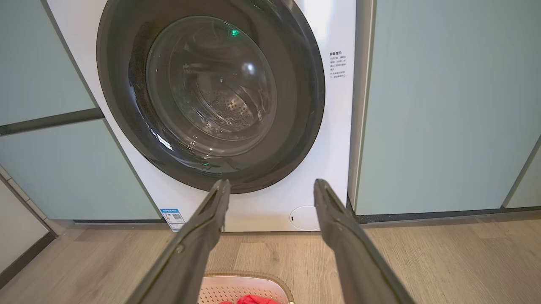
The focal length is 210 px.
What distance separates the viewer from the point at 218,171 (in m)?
0.546

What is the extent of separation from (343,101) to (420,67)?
6.49 inches

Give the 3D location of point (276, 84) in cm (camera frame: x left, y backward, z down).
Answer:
(-1.5, -42.9, -13.7)

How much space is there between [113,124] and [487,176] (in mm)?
993

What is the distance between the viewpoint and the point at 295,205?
24.01 inches

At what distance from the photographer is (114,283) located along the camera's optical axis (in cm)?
63.8

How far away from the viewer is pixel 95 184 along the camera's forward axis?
67.7 cm

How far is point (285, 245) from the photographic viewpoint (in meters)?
0.666

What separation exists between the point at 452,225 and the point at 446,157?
0.291 meters

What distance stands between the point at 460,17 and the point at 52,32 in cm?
84.3

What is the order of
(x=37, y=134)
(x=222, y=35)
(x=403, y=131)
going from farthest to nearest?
(x=37, y=134)
(x=403, y=131)
(x=222, y=35)

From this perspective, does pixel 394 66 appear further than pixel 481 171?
No

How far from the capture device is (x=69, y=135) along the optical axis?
580 millimetres

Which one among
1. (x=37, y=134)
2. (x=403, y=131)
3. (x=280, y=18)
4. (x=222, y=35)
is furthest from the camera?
(x=37, y=134)

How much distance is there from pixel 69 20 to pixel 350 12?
22.40 inches

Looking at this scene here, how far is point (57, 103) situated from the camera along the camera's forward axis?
0.528 metres

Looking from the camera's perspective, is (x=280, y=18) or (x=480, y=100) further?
(x=480, y=100)

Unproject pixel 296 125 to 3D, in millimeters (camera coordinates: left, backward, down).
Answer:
(-60, -448, -55)

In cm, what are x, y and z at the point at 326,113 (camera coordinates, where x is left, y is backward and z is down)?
(-12.6, -46.1, -8.3)

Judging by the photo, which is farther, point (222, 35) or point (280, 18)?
point (222, 35)

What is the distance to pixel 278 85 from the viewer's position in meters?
0.429

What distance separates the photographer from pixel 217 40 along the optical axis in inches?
16.51

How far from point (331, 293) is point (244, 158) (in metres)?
0.414
